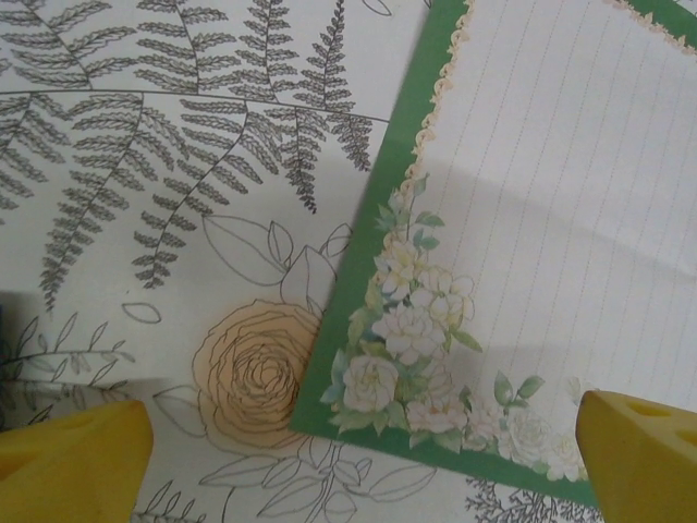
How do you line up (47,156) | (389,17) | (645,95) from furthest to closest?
(645,95), (389,17), (47,156)

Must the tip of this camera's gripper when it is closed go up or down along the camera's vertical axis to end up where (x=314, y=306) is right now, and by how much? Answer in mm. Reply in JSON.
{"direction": "up", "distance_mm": 22}

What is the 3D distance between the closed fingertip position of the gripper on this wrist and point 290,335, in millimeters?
31

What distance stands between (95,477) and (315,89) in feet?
0.34

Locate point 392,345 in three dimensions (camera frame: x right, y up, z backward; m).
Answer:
(0.011, -0.024, -0.120)

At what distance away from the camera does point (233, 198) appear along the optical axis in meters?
0.11

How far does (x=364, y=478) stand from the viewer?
4.59 inches

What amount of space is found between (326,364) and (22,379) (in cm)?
7.2

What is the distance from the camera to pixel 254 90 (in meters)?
0.11

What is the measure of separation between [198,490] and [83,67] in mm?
109

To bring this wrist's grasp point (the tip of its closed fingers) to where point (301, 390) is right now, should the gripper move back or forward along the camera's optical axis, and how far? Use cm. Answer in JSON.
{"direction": "forward", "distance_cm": 1.9}

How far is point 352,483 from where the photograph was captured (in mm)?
116

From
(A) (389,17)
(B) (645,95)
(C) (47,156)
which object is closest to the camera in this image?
(C) (47,156)

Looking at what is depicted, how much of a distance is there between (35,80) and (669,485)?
15.3 centimetres

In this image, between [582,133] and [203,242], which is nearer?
[203,242]

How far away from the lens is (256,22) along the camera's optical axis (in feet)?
0.37

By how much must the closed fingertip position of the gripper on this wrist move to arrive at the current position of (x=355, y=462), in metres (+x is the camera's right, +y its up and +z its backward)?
(-0.001, -0.021, -0.022)

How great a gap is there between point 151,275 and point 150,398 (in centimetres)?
3.0

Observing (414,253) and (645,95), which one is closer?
(414,253)

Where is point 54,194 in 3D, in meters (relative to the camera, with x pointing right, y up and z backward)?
(-0.071, 0.016, -0.100)

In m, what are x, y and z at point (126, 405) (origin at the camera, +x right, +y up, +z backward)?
(-0.047, -0.030, -0.088)

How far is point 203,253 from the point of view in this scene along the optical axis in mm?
108

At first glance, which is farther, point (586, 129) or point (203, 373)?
point (586, 129)

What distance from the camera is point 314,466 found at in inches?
4.46

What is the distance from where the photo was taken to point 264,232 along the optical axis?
0.369 feet

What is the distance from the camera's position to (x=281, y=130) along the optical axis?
0.12 metres

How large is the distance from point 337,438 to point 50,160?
0.329 feet
